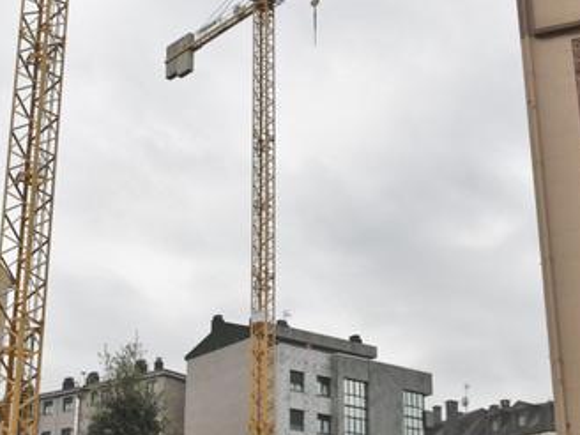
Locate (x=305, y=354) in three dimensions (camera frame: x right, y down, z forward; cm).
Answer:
(87, 850, 8026)

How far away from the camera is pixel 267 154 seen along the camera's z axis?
71.9 m

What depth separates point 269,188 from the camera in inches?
2799

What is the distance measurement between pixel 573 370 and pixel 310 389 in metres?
57.3

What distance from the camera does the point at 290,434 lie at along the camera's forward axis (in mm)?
77744

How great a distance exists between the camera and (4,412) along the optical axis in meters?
41.8

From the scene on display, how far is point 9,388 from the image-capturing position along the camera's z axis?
42.4 meters

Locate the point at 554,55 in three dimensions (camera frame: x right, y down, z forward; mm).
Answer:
(5265, -3254, 25462)

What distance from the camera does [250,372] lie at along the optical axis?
70167mm

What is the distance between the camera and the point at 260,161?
71804 millimetres

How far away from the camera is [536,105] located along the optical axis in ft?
82.8

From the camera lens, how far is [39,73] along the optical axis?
46.8 meters

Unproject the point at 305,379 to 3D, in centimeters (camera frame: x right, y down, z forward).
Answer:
(86, 998, 7979)
